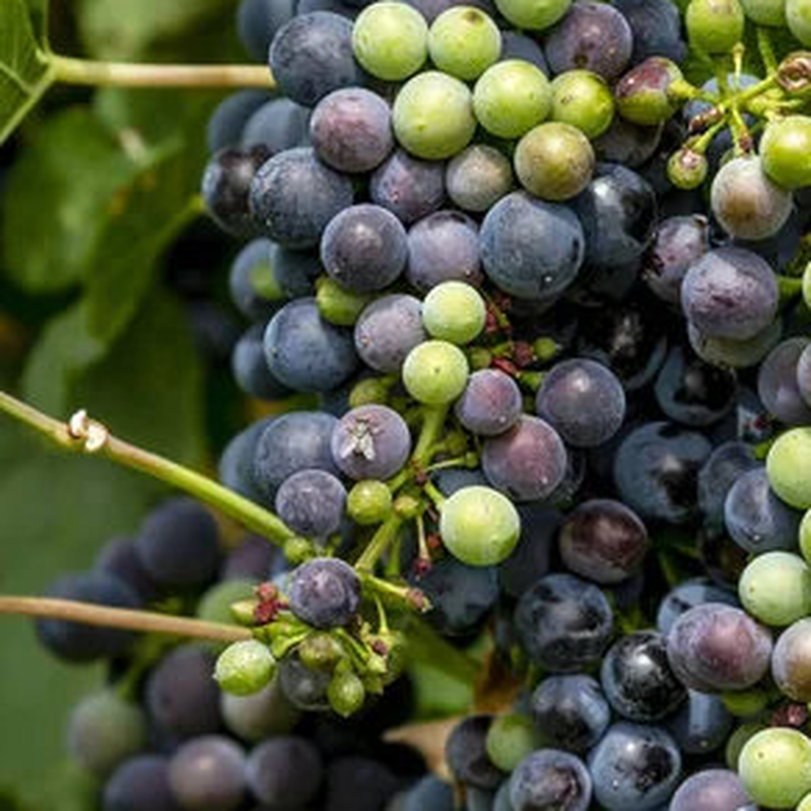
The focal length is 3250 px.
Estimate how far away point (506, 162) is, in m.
0.434
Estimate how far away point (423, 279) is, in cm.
43.1
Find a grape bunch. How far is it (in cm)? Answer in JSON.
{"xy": [779, 570], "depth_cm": 42.8}
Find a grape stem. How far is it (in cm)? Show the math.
Position in the image: (162, 73)
Edge pixels: (51, 70), (273, 79)
Apparent size = sqrt((273 - 51)^2 + (79 - 70)^2) = 222 px
Physical size ≈ 3.5 cm
Distance from the camera = focal length * physical size / apparent size = 3250 * 3.5 / 222 = 51.2 cm
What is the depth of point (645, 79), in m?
0.433
